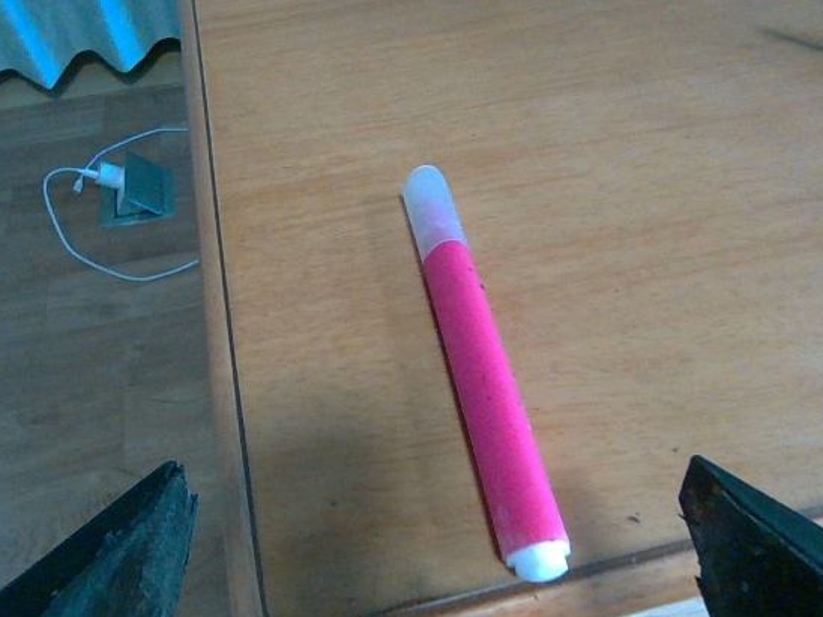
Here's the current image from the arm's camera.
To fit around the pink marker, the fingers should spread 1.6 centimetres.
